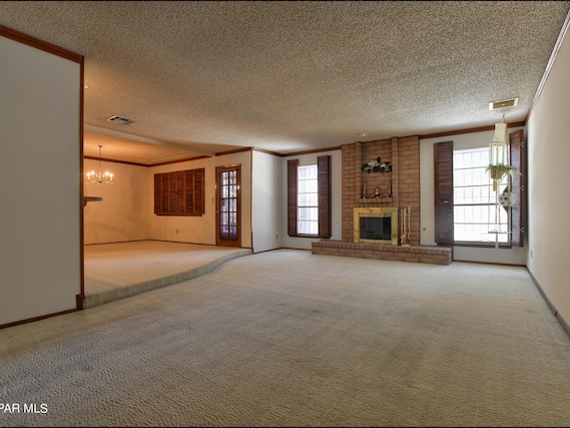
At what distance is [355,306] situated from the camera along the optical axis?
304cm

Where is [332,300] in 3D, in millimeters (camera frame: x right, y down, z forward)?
(522, 946, 3266)

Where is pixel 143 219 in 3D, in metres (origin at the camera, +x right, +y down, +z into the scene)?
(-4.38, 0.16, 9.56)

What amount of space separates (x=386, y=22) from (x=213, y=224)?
21.3 feet

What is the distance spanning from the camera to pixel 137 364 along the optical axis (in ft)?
6.45

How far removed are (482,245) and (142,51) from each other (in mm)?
5893

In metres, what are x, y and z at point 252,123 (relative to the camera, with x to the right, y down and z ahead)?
(-0.54, -1.54, 5.14)

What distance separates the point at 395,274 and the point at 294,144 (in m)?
3.71

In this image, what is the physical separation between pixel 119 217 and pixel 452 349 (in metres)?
9.14

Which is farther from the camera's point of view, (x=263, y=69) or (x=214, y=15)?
(x=263, y=69)

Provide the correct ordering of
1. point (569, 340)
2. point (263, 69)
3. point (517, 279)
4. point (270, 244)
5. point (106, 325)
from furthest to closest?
point (270, 244) → point (517, 279) → point (263, 69) → point (106, 325) → point (569, 340)

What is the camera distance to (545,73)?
3038 millimetres

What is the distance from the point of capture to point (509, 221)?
4.89m

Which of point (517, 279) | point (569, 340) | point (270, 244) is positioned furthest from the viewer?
point (270, 244)

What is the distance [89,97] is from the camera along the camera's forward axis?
399cm

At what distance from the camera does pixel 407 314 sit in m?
2.79

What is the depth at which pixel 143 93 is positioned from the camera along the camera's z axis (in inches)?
151

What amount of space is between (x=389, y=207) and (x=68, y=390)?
568 cm

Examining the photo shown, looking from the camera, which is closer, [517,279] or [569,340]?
[569,340]

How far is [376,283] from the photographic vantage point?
3989 mm

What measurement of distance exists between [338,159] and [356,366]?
572 centimetres

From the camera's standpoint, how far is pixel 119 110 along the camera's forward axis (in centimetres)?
451
